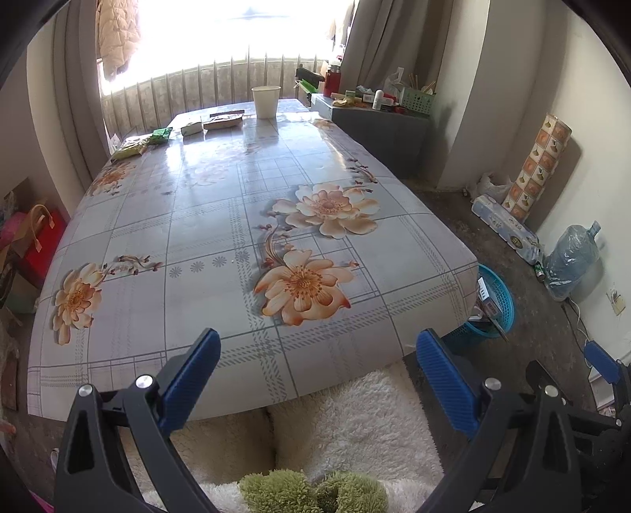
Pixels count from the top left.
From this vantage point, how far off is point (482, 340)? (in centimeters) 51.8 centimeters.
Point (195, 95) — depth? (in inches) 62.0 inches.
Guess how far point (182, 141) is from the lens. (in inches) 17.3 inches.
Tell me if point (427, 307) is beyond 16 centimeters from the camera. Yep.
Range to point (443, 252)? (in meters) 0.263 meters.
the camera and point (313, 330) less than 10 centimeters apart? Nope.
